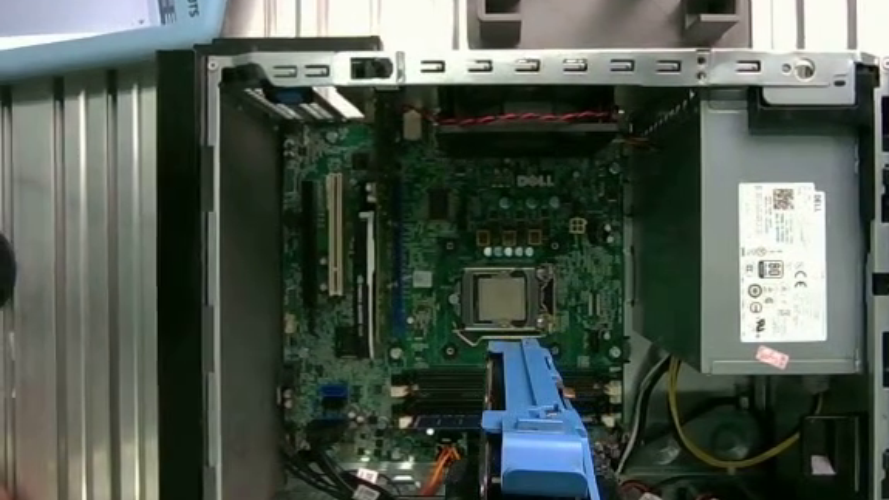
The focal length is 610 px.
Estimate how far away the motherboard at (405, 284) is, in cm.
43.7
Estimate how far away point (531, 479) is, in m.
0.12
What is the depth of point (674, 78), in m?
0.28
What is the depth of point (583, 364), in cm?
43.8
